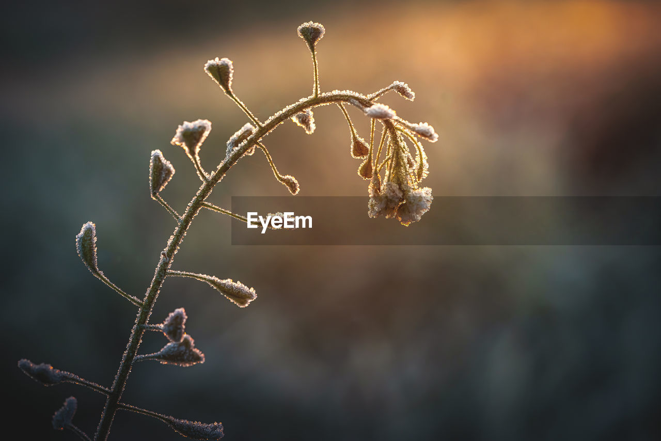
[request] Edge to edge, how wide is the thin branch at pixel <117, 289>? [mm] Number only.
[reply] 1
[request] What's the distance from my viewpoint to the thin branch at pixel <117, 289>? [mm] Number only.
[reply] 101
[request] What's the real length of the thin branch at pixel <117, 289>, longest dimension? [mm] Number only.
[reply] 12
